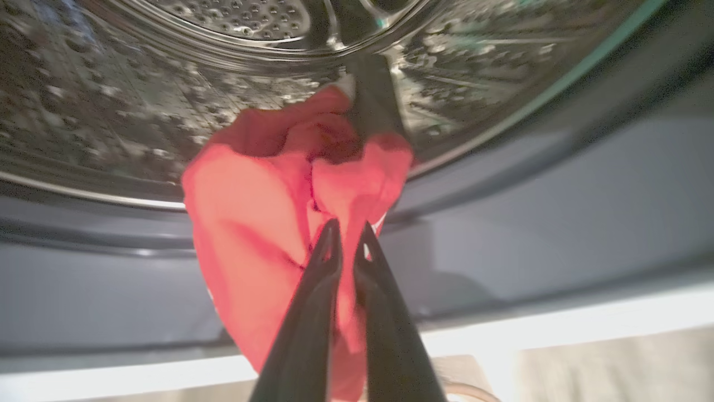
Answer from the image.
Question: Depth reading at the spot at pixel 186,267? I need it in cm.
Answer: 16.9cm

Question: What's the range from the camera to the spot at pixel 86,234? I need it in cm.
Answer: 15.8cm

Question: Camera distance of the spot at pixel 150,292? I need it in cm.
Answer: 16.0cm

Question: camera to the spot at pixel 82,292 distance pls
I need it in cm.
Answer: 15.0cm

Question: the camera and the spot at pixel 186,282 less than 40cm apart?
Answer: yes

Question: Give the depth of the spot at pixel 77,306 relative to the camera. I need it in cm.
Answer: 14.6cm

